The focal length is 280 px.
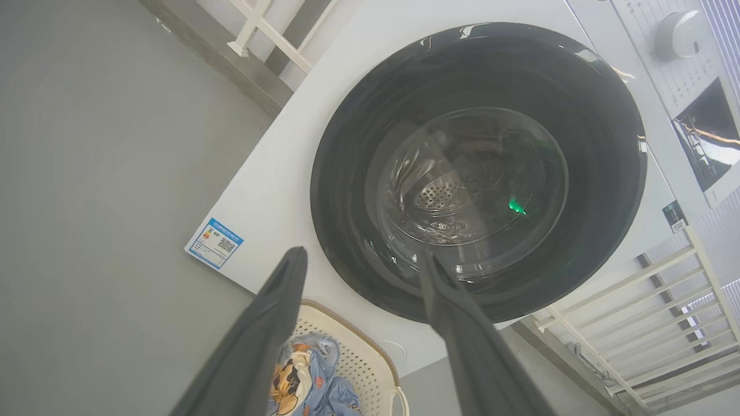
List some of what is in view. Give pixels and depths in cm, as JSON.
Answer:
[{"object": "door", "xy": [347, 144], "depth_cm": 38.6}]

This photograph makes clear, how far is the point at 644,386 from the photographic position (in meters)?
1.994

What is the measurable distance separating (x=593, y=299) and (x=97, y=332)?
2.103 meters

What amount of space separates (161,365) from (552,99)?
2.206 ft

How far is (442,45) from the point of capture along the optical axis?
31.9 centimetres

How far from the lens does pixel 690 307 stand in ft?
5.288

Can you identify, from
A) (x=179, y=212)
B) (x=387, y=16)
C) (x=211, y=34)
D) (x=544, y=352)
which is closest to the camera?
(x=387, y=16)

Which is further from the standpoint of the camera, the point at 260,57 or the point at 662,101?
the point at 260,57

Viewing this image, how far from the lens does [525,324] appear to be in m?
1.574

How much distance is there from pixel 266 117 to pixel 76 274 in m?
0.867

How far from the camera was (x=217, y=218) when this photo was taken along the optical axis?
1.637 ft

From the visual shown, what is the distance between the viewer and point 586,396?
1.873 metres

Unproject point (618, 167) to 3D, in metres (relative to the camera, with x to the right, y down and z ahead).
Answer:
(0.332, -0.073, 0.373)

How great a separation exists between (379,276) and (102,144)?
64.7 centimetres

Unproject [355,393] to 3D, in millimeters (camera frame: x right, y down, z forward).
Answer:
(-31, 343, 566)

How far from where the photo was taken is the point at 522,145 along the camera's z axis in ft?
1.371

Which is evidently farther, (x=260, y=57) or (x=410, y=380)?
(x=260, y=57)

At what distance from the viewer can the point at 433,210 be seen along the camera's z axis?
0.512 meters
